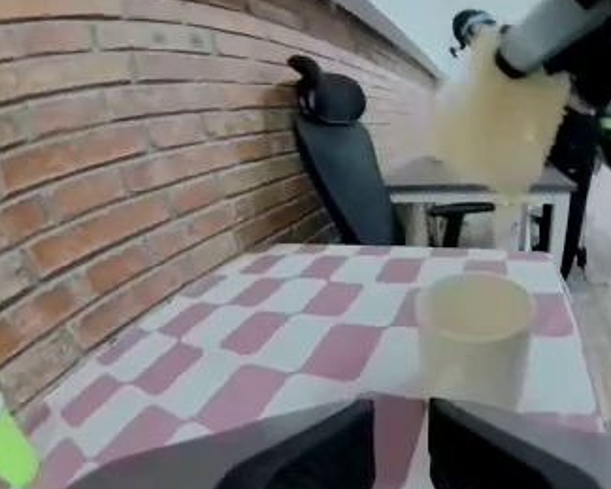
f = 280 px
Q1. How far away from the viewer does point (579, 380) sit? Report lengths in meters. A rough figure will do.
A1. 0.15 meters.

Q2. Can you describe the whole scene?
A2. A pale cup stands on a pink and white checkered surface beside a brick wall, with dark gripper fingers in the foreground. At the upper right, a robotic arm seems to hold a pale yellowish object above the cup. A black office chair and another table are in the background.

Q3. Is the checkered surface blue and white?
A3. No, the checkered surface is pink and white.

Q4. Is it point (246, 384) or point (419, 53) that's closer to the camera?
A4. Point (246, 384).

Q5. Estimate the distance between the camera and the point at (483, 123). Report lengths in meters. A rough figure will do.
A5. 0.14 meters.

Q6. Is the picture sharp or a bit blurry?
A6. The picture is somewhat soft and blurry, especially around the pale object at the upper right.

